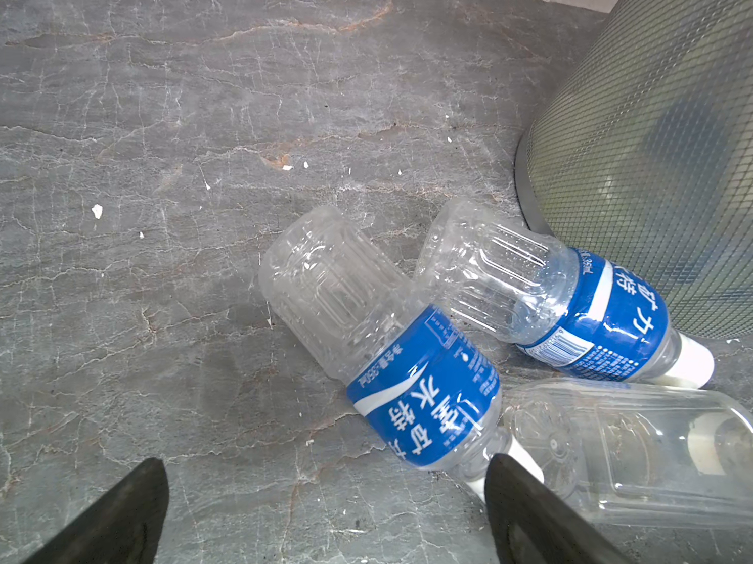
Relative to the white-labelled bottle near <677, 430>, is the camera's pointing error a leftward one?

yes

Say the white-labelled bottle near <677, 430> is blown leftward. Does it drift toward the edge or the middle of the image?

the middle

